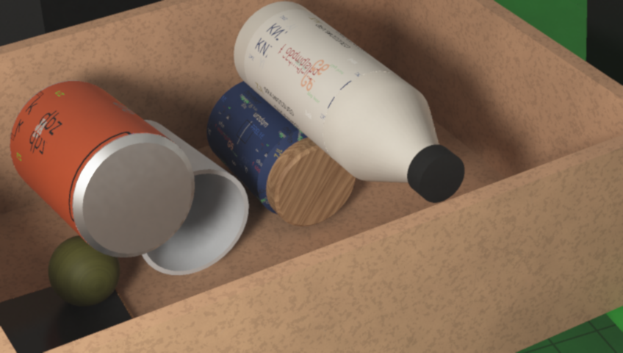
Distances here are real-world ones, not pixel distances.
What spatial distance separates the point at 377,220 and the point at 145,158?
205 millimetres

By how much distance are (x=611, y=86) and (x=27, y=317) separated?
1.227 ft

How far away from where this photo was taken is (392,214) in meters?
0.937

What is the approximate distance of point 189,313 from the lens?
68.0cm

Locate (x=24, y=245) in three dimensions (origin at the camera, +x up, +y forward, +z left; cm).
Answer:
(-4.5, 92.2, 18.7)

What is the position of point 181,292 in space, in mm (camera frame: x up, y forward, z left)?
(-72, 877, 81)

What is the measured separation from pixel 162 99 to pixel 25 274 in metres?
0.159

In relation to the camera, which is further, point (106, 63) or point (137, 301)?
point (106, 63)

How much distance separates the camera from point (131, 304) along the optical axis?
0.869 metres

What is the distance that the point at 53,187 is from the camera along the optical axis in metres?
0.796

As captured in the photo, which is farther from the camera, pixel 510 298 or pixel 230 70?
pixel 230 70

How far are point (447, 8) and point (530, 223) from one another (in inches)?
9.37

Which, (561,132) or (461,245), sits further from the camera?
(561,132)

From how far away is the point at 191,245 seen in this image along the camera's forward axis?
90.6 cm

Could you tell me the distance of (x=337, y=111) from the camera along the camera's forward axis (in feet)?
2.689

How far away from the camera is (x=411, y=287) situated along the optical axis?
2.467 ft

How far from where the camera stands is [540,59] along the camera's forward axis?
34.91 inches
